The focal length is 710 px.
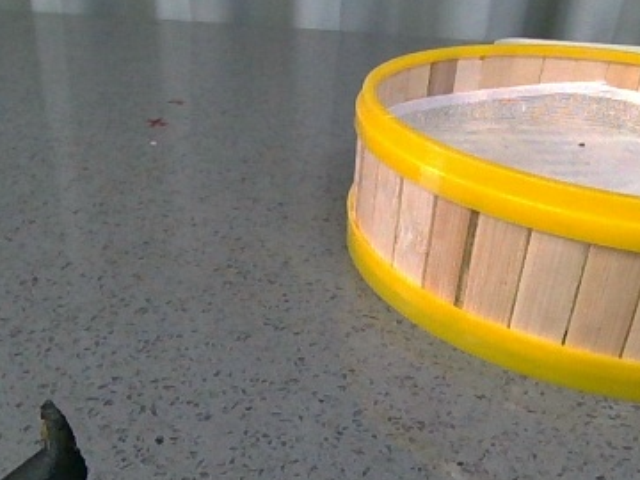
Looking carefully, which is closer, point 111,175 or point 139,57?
point 111,175

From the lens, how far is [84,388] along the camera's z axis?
21.9 cm

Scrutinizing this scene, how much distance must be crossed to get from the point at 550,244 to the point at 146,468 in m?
0.14

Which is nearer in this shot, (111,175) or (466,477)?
(466,477)

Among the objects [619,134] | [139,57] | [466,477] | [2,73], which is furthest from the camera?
[139,57]

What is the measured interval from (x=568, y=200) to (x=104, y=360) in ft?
0.51

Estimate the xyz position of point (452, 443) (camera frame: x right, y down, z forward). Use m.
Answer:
(0.039, 0.060, 0.206)

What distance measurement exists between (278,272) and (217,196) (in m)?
0.09

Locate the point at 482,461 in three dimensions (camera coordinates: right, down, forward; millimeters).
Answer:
(47, 64, 199)

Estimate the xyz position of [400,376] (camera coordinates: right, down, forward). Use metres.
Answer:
(0.027, 0.046, 0.234)

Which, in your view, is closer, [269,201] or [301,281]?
[301,281]

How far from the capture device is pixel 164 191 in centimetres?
36.7

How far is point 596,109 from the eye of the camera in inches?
15.64

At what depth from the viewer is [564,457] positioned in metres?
0.20

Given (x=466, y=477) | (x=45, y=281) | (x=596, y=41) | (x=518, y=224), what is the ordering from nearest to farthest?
(x=466, y=477)
(x=518, y=224)
(x=45, y=281)
(x=596, y=41)

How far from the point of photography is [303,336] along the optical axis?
0.25 m

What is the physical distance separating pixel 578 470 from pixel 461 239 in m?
0.08

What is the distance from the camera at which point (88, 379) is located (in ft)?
0.73

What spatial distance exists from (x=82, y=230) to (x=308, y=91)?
0.905ft

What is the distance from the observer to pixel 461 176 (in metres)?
0.23

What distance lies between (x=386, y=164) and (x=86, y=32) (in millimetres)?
564

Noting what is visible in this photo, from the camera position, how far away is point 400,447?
0.665 ft

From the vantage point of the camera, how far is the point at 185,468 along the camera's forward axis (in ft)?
0.63
